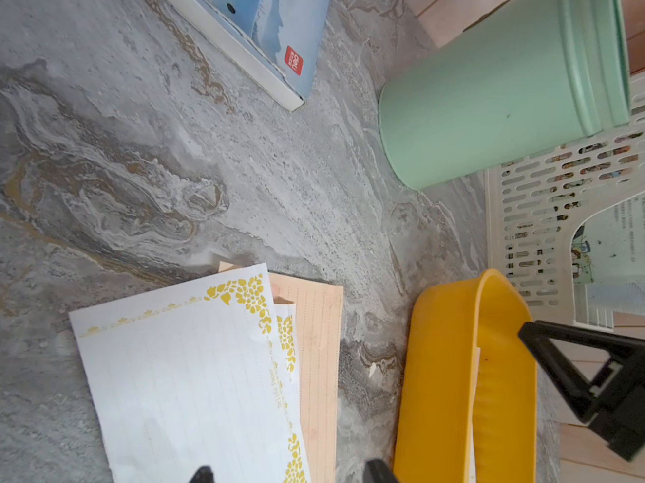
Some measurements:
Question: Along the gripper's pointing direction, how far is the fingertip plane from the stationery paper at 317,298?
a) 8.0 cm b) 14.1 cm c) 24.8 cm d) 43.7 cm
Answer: b

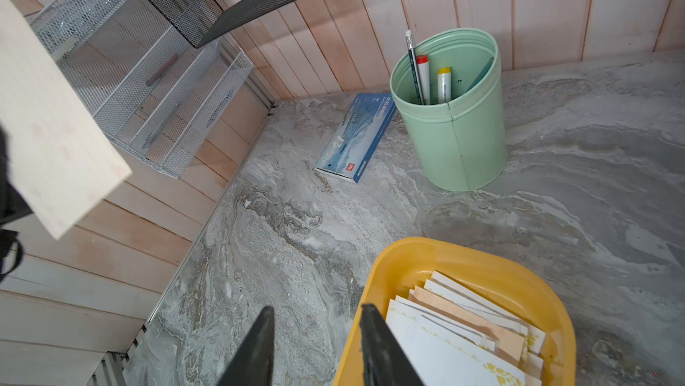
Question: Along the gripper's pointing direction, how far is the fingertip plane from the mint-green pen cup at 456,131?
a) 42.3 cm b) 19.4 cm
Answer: b

